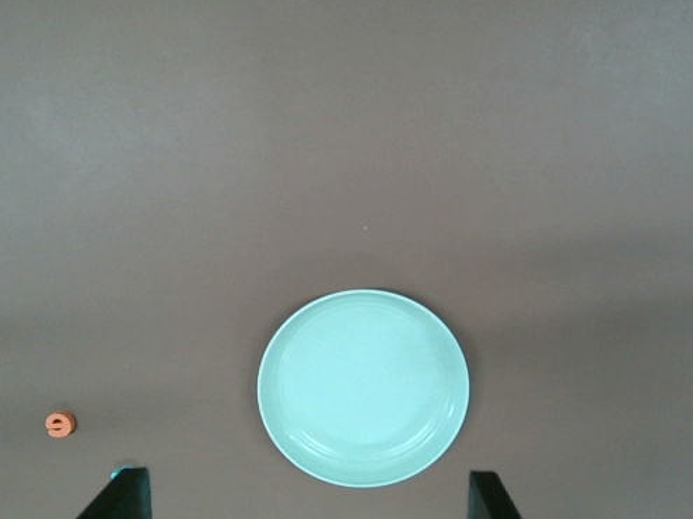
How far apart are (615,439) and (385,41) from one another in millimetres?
441

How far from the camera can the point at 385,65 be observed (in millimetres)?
475

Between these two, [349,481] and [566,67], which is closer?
[566,67]

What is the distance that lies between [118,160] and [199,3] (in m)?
0.153

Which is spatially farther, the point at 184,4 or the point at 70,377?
the point at 70,377

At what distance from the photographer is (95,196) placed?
1.638 ft

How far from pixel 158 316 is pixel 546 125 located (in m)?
0.398

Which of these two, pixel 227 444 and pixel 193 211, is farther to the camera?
pixel 227 444

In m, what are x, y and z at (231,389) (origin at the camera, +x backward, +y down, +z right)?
(-0.529, 0.129, -0.113)

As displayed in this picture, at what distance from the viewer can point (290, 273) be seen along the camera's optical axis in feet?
1.667

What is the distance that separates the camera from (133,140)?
49.0 centimetres

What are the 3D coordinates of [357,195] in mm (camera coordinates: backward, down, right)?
(-494, -58, 10)

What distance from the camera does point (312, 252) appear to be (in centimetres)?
50.4

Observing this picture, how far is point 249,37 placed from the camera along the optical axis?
473 mm

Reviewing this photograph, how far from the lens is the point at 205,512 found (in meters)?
0.554

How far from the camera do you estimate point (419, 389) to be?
52.1cm

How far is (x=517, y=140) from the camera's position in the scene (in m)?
0.483

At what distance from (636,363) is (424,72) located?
0.340 m

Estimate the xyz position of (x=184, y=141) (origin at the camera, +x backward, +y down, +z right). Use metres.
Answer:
(-0.490, -0.105, -0.145)

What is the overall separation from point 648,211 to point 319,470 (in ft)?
1.292

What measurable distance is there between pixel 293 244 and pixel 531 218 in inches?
8.62
